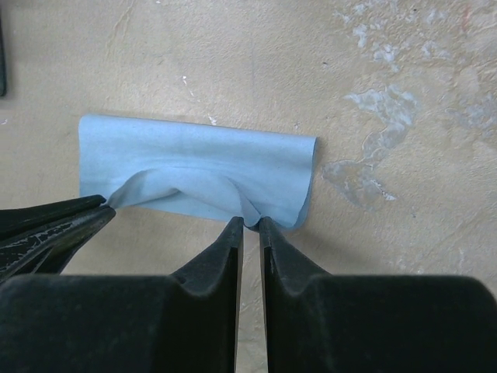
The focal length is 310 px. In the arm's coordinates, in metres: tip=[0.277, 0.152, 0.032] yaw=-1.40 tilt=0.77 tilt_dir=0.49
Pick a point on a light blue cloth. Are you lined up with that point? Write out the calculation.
Light blue cloth: at (197, 170)
Going straight down, the gripper lands at: (257, 217)
Error right in the picture ≈ -0.035 m
Error up in the picture ≈ 0.023 m
Picture right, in the arm's axes = (cos(yaw), sin(yaw)) = (cos(-1.40), sin(-1.40)) = (0.170, -0.985)
Picture up, in the arm's axes = (-sin(yaw), cos(yaw)) = (0.985, 0.170)
Move = error right × picture right + error up × picture up = -0.035 × (0.170, -0.985) + 0.023 × (0.985, 0.170) = (0.017, 0.038) m
Target = tip + move = (0.277, 0.152) + (0.017, 0.038) = (0.294, 0.190) m
Distance to move = √(0.017² + 0.038²) = 0.042 m
Lined up (within 0.02 m)? 0.042 ≥ 0.02, so no
